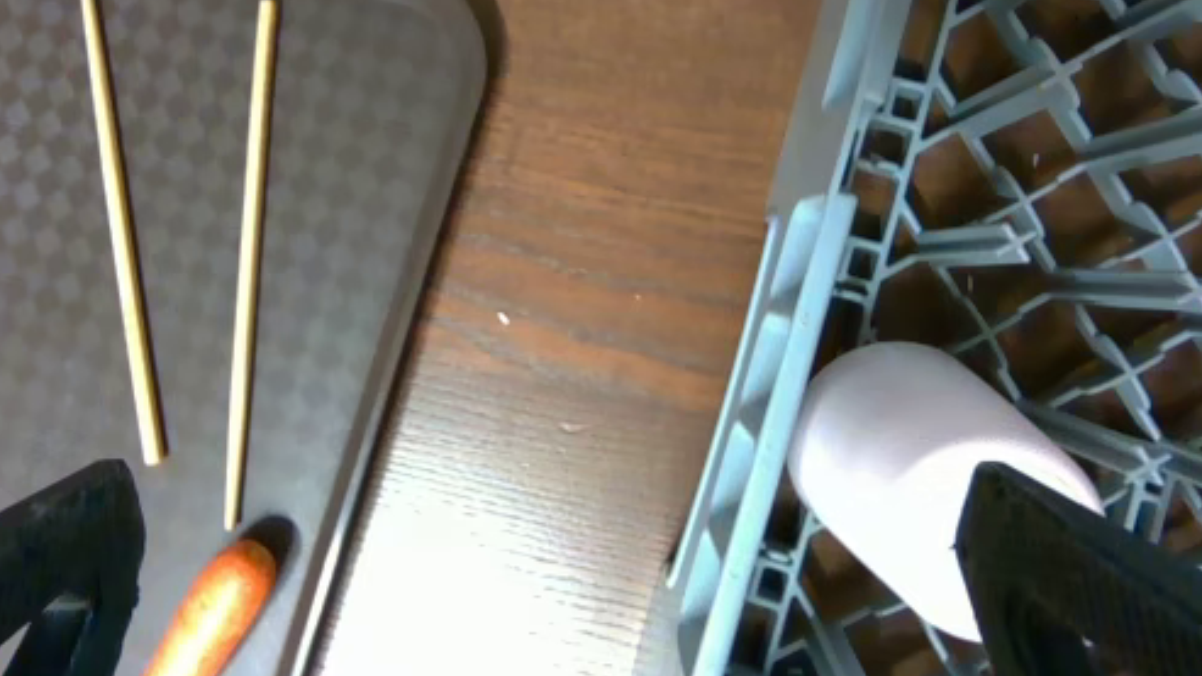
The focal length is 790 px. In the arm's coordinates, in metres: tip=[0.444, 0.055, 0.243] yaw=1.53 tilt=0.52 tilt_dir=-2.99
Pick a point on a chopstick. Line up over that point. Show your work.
Chopstick: at (110, 154)
Going straight down, the gripper lands at: (627, 366)
Offset right in the picture: about -0.244 m
Offset up in the picture: about 0.095 m
Picture right, in the arm's axes = (cos(yaw), sin(yaw)) = (cos(1.53), sin(1.53)) = (0.041, 0.999)
Picture up, in the arm's axes = (-sin(yaw), cos(yaw)) = (-0.999, 0.041)
Move = offset right * picture right + offset up * picture up = -0.244 * (0.041, 0.999) + 0.095 * (-0.999, 0.041) = (-0.105, -0.240) m
Goal = tip + move = (0.444, 0.055) + (-0.105, -0.240) = (0.339, -0.185) m
Distance to move = sqrt((-0.105)^2 + (-0.240)^2) = 0.262 m
Lined up already (within 0.02 m)? 0.262 >= 0.02, so no
